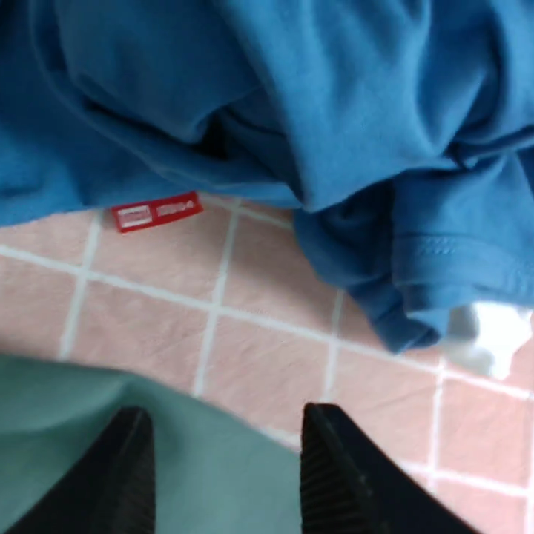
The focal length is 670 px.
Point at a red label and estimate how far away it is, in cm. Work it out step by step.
Location: (149, 213)
Endpoints: (115, 220), (200, 202)
Apparent span = sqrt((200 - 115)^2 + (220 - 202)^2) = 87 px
Real span ≈ 3.0 cm
Depth = focal length * real span / apparent span = 670 * 3.0 / 87 = 23.1 cm
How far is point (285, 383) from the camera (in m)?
0.24
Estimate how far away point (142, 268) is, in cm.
22.9
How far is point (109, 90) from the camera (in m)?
0.16
